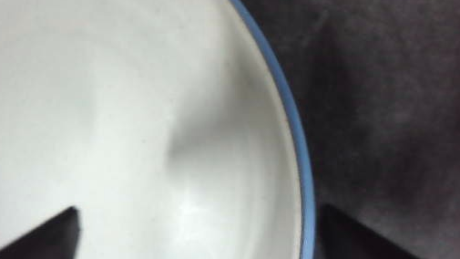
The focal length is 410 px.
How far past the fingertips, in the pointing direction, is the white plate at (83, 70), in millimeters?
About 62 mm.
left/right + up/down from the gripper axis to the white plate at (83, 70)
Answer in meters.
Shift 0.05 m to the left and 0.03 m up.
